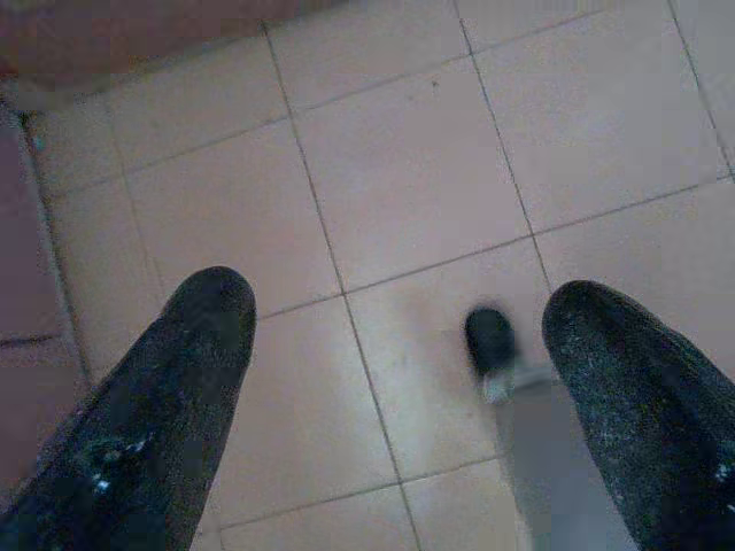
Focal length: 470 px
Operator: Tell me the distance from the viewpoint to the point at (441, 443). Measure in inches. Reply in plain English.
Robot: Judging by eye, the point at (441, 443) is 25.6 inches from the camera.
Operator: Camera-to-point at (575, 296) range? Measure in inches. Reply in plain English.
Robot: The point at (575, 296) has a depth from the camera of 3.7 inches.
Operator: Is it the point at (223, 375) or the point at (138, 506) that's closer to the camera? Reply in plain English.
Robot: Comparing the point at (223, 375) and the point at (138, 506), the smaller distance from the camera belongs to the point at (138, 506).
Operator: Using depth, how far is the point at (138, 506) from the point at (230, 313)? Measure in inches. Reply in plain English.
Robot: Taking depth into account, the point at (138, 506) and the point at (230, 313) are 1.4 inches apart.
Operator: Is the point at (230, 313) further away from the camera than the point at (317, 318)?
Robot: no
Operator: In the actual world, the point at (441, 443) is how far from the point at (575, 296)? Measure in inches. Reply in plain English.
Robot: The estimated distance from the point at (575, 296) to the point at (441, 443) is 23.9 inches.
